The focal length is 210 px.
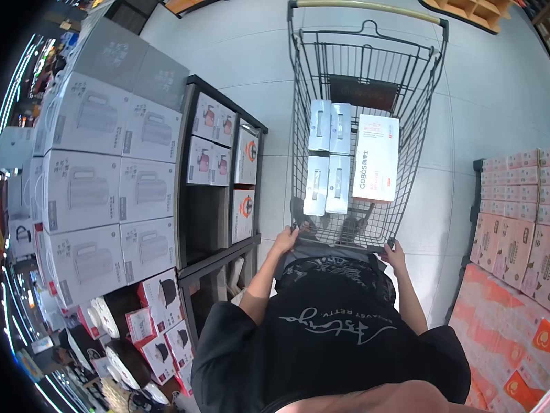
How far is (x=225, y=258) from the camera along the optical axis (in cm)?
110.2

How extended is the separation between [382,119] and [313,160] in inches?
11.89

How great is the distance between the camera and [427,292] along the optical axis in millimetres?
1213

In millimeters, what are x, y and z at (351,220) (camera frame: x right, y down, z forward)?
(521, 96, 1385)

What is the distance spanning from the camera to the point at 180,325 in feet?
2.408

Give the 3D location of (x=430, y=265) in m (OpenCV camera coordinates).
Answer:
(1.112, 0.434, 1.193)

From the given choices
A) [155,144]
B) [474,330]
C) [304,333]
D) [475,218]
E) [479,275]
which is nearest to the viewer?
[304,333]

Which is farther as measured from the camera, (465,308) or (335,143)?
(465,308)

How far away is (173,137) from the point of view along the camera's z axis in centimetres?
68.4

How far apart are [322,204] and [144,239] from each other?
62.1cm

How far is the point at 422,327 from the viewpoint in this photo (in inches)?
13.96

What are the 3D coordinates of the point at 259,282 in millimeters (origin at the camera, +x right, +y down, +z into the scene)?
(-43, 191, 517)

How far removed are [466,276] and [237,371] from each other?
159.4 cm

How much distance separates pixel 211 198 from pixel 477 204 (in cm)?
175.2

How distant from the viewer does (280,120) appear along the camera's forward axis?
1.451m

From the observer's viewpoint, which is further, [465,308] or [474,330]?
[465,308]

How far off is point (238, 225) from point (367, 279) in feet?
2.932

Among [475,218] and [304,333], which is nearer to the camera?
[304,333]

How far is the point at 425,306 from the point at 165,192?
6.156ft

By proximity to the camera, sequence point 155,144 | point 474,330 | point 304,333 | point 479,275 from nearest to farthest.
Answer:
point 304,333 → point 155,144 → point 474,330 → point 479,275

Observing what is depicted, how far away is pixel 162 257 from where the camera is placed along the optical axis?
0.677m

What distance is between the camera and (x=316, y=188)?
726 millimetres

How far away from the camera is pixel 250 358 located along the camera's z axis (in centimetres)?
20.6
